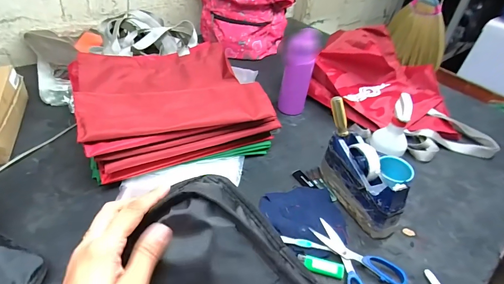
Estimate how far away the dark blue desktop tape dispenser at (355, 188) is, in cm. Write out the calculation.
Edges: (327, 147), (398, 221)
True span ~ 21.2 cm
Span in the image = sqrt((398 - 327)**2 + (221 - 147)**2) = 103 px
Focal length ~ 300 px
Distance from the camera = focal length * true span / span in the image = 300 * 21.2 / 103 = 61.7 cm
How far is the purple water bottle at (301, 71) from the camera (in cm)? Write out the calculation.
Edges: (309, 27), (285, 114)
True span ~ 25.5 cm
Span in the image = sqrt((309 - 285)**2 + (114 - 27)**2) = 90 px
Distance from the camera = focal length * true span / span in the image = 300 * 25.5 / 90 = 85.0 cm
